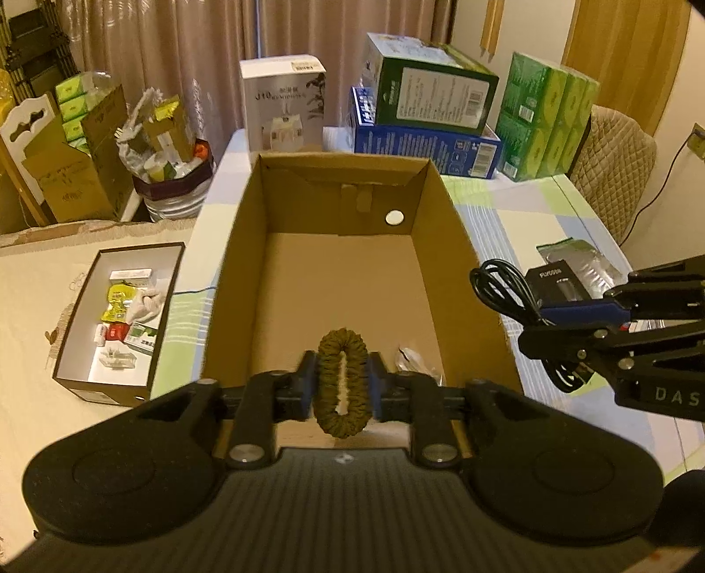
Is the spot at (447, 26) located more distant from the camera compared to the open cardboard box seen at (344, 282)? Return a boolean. true
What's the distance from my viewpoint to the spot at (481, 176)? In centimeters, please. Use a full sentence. The spot at (481, 176) is at a depth of 58.7 cm.
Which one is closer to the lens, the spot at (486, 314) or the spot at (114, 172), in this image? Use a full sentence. Looking at the spot at (486, 314) and the spot at (114, 172), what sits nearer the lens is the spot at (486, 314).
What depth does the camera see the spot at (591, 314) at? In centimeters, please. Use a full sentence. Seen from the camera, the spot at (591, 314) lies at a depth of 13.8 cm.
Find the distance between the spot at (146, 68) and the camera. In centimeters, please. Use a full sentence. The depth of the spot at (146, 68) is 110.0 cm.
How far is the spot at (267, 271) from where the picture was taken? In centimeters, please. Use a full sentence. In camera coordinates, the spot at (267, 271) has a depth of 41.0 cm.
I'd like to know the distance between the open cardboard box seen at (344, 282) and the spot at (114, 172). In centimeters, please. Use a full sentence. The open cardboard box seen at (344, 282) and the spot at (114, 172) are 98.8 cm apart.
